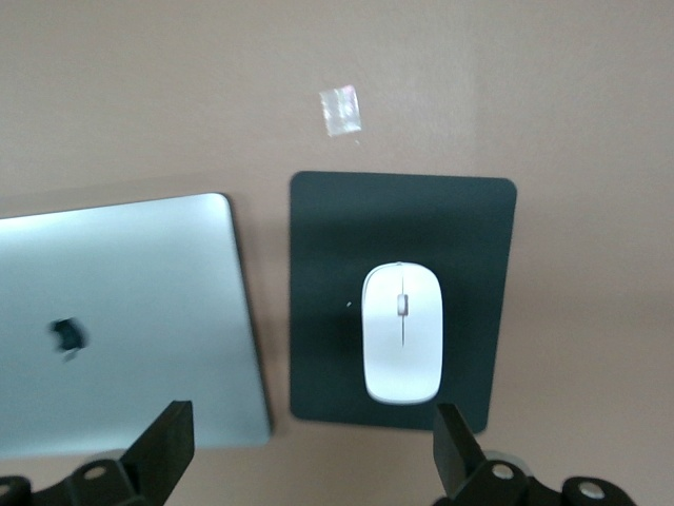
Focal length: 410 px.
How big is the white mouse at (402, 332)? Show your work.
Real size ~ 11.1 cm
Opposite edges: (402, 263), (402, 404)
Size in the image = 404 - 263 = 141 px
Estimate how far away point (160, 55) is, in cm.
28.7
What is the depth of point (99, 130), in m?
0.303
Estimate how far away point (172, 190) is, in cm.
30.8
